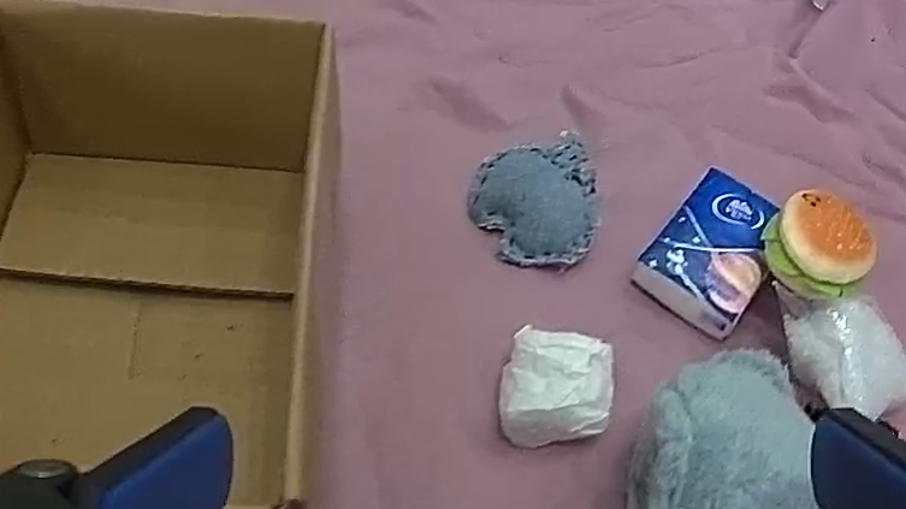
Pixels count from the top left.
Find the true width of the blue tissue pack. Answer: 2.0 inches
